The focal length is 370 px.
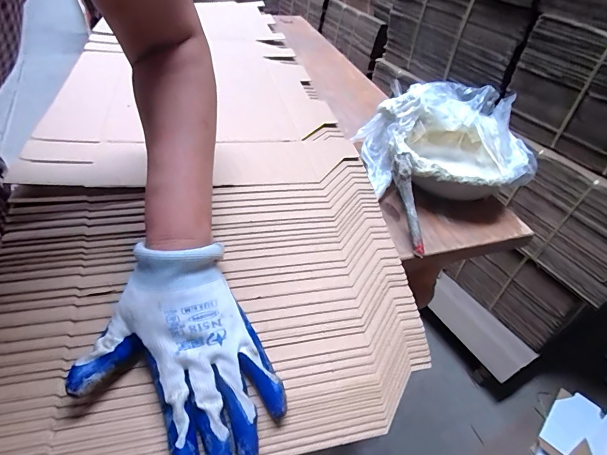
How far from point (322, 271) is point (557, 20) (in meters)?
0.873

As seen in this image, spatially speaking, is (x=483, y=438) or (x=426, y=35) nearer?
(x=483, y=438)

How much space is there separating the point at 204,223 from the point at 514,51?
0.996 metres

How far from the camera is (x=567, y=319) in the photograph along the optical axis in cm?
104.8

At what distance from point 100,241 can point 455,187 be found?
48.7 centimetres

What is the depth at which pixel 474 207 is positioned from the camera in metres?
0.588

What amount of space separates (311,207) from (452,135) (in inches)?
14.22

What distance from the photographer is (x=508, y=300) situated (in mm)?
1197

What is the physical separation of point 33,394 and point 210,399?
0.138m

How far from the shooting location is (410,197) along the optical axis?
515mm

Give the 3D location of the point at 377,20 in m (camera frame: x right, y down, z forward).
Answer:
(0.368, -1.026, 1.840)

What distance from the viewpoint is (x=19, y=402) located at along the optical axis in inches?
11.23

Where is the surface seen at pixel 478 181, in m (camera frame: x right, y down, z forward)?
(0.245, -0.064, 0.520)

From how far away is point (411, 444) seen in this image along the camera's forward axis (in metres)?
1.051

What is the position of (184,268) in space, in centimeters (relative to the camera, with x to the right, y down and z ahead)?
(-10.3, 3.5, 32.0)

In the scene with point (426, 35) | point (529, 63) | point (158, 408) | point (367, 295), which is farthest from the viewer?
point (426, 35)

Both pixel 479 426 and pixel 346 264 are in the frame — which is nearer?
pixel 346 264

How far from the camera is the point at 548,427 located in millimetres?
952

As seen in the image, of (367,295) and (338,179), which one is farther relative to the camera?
(338,179)

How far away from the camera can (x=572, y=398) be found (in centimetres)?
99.8

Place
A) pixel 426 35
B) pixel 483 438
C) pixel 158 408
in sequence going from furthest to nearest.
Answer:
pixel 426 35, pixel 483 438, pixel 158 408

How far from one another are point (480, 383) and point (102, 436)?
1206 millimetres

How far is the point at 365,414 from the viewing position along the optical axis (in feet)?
1.079
